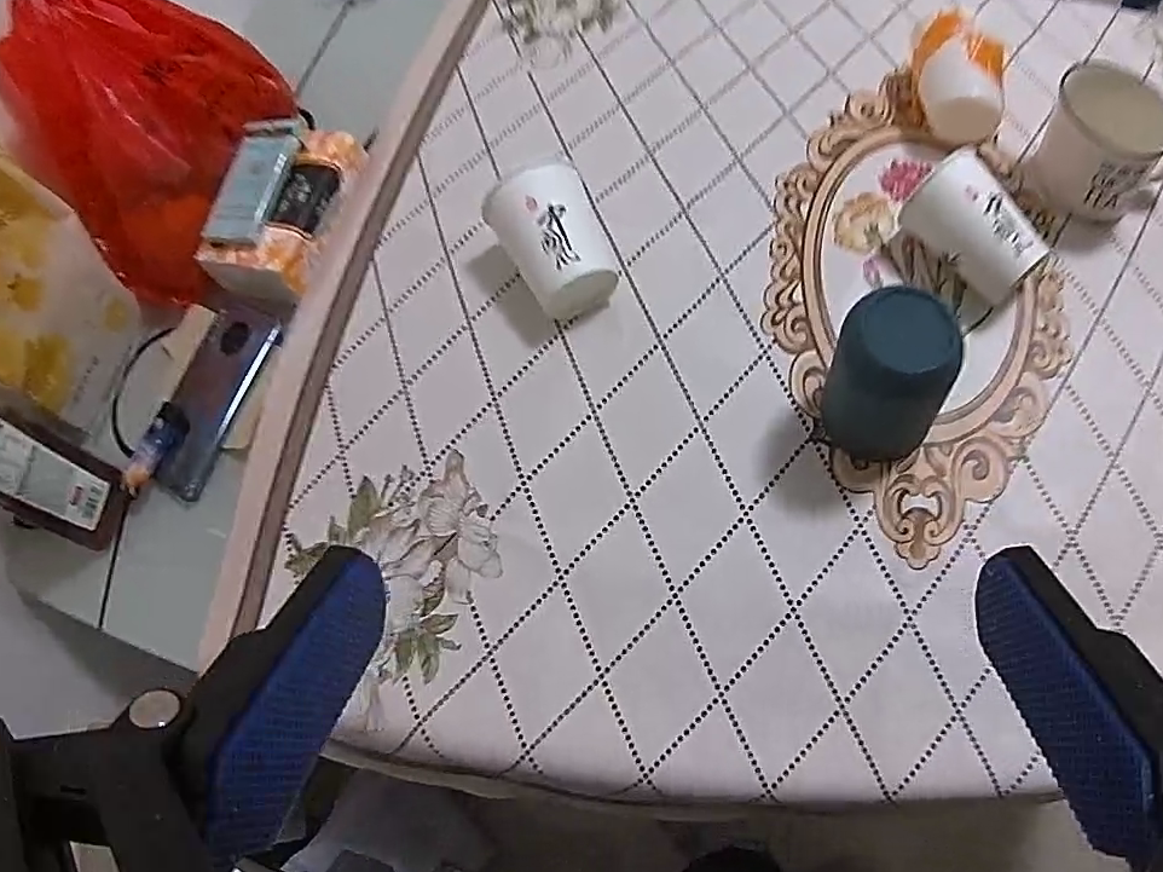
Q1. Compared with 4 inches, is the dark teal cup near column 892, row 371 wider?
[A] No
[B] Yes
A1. [A] No

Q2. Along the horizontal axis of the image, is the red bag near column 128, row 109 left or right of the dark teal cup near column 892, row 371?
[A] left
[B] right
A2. [A] left

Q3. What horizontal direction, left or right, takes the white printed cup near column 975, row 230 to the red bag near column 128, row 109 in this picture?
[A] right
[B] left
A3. [B] left

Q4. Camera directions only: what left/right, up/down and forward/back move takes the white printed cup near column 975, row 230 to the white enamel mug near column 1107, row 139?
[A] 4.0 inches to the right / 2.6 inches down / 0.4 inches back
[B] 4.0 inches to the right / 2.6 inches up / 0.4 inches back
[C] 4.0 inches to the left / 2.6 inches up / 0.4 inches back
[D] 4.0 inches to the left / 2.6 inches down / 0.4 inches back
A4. [B] 4.0 inches to the right / 2.6 inches up / 0.4 inches back

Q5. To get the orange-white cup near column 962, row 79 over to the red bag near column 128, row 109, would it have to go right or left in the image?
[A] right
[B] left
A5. [B] left

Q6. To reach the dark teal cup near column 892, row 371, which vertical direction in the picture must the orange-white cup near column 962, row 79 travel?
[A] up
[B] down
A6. [B] down

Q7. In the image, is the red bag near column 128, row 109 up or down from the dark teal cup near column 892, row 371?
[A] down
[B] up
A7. [B] up

